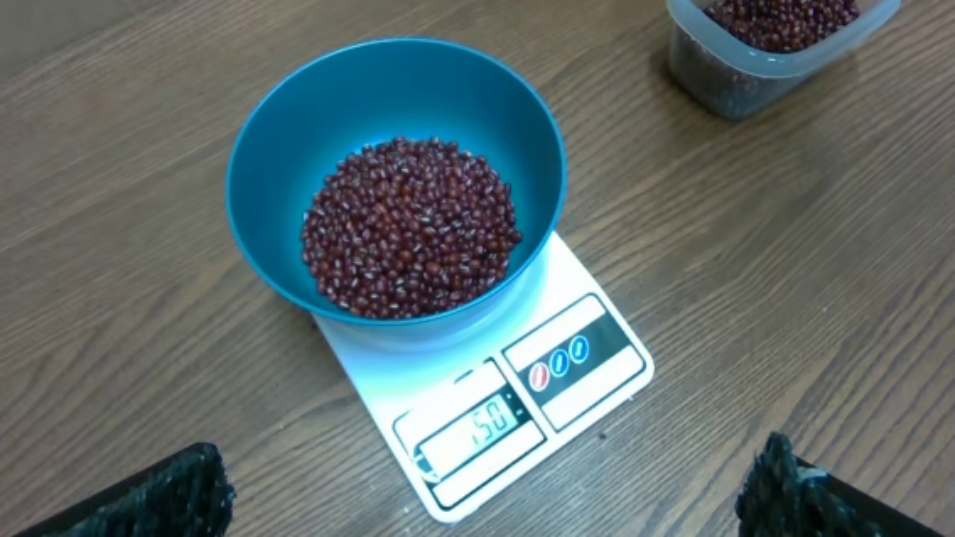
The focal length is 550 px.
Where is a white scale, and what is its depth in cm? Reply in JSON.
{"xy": [485, 390], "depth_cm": 30.9}
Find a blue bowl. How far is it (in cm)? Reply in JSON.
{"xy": [414, 86], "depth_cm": 32.2}
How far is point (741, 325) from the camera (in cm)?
34.7
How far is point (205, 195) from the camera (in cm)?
38.3
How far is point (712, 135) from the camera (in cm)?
40.7
